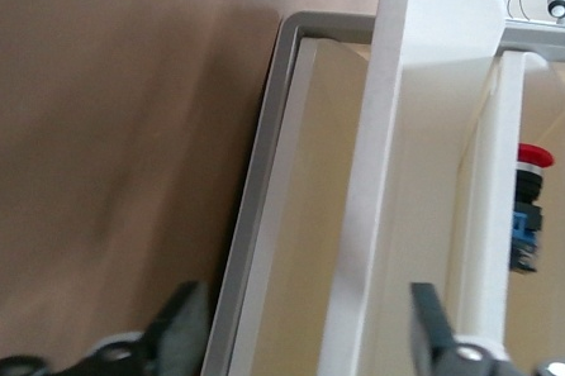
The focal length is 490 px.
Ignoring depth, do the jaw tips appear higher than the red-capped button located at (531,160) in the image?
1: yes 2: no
2
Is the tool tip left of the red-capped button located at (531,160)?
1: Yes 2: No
1
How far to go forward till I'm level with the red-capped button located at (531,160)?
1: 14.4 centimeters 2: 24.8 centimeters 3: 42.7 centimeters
1
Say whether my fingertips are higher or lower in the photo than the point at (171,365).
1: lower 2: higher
2
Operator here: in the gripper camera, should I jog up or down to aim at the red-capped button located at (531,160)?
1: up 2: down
1
